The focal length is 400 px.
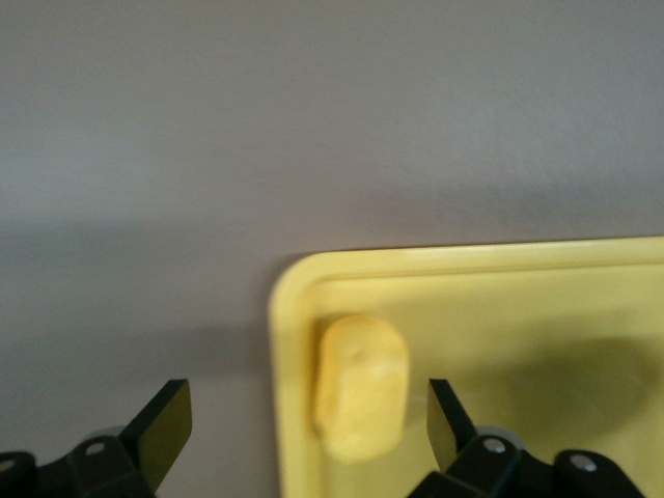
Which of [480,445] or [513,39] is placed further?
[513,39]

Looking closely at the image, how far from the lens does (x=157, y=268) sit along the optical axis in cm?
27.1

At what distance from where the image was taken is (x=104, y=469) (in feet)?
0.311

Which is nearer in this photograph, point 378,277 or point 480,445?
point 480,445

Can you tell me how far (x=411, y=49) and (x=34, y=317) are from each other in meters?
0.309

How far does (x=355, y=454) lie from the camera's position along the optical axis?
0.835 feet

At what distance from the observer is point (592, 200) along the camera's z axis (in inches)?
10.93

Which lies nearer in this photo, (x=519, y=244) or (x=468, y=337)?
(x=519, y=244)

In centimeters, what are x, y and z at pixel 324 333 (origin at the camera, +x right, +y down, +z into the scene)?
(-0.8, 5.6, 28.4)

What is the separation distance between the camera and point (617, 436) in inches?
12.01

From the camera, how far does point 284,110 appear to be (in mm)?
259

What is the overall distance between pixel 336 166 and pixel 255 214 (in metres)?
0.062

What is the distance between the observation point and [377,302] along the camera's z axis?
0.283m

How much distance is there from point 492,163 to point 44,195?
298mm

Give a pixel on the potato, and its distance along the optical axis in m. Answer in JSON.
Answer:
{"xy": [360, 388], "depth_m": 0.247}

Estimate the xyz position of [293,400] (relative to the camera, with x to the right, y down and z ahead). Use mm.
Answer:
(-29, 102, 277)

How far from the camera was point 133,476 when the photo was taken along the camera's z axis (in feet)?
0.282

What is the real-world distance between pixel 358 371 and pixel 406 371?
0.037 meters
